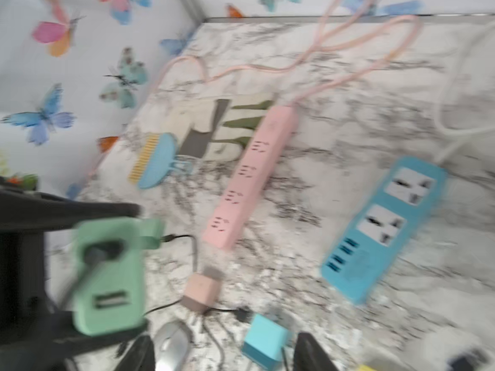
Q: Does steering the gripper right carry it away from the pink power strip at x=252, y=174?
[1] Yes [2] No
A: [2]
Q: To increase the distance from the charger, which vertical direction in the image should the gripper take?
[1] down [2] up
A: [1]
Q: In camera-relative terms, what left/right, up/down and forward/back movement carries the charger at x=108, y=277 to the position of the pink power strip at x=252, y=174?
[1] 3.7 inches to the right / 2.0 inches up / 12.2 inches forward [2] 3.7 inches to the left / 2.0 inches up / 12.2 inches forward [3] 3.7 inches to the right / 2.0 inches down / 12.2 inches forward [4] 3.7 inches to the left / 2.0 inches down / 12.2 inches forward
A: [1]
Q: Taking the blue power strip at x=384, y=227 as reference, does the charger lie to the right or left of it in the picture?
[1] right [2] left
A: [2]
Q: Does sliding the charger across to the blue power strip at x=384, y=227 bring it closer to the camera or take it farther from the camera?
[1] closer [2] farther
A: [2]
